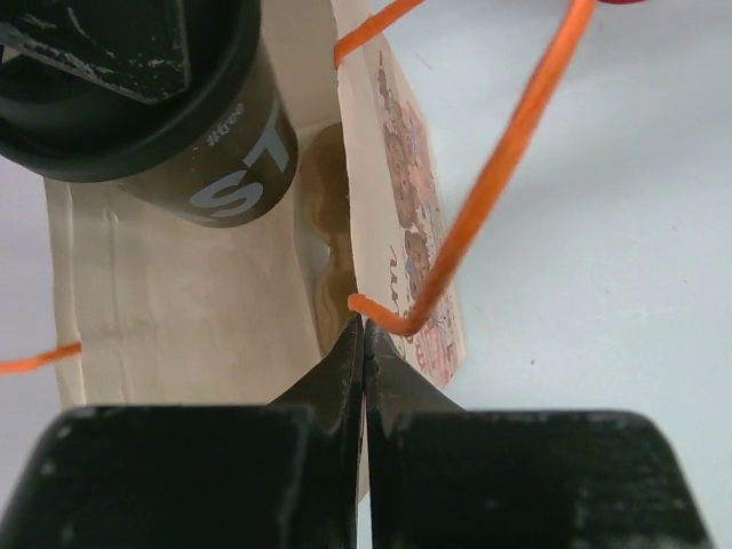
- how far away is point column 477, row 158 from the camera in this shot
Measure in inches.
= 14.9
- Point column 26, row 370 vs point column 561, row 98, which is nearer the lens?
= point column 561, row 98
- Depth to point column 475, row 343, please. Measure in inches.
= 15.1
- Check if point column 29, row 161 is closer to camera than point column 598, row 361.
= Yes.
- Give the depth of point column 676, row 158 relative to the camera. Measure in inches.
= 12.7
